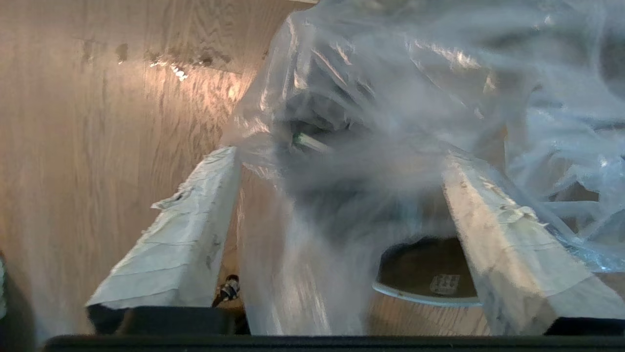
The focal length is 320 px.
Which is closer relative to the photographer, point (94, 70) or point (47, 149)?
point (94, 70)

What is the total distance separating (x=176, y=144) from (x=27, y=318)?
3.294ft

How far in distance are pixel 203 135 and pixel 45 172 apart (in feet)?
2.079

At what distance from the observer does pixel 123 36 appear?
2.274 feet

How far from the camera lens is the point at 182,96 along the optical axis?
0.643 meters

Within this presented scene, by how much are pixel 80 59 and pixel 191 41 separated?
0.365 m

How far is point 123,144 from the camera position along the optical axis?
2.437 feet

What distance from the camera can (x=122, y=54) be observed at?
702 mm

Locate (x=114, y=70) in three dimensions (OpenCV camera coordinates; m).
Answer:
(-0.453, -0.249, 0.719)

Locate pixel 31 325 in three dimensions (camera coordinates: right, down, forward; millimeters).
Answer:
(-978, 510, 1099)

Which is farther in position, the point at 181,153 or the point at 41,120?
the point at 41,120

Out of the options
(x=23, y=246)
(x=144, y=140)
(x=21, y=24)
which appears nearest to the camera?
(x=144, y=140)

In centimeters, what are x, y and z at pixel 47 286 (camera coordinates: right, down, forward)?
(-85.5, 34.6, 101.4)

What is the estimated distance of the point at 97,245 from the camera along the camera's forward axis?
85.6 centimetres

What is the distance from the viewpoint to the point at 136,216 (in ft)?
2.508

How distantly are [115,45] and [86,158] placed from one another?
0.306m

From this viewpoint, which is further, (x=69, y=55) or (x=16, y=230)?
(x=16, y=230)

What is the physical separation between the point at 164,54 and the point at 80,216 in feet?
1.772

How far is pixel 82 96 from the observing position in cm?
78.3

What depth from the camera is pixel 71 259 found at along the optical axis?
93.0 centimetres

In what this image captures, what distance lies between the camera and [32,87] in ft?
2.872

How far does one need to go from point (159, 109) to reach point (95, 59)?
24.1 cm

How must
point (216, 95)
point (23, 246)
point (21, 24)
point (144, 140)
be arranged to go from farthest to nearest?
point (23, 246) > point (21, 24) > point (144, 140) > point (216, 95)
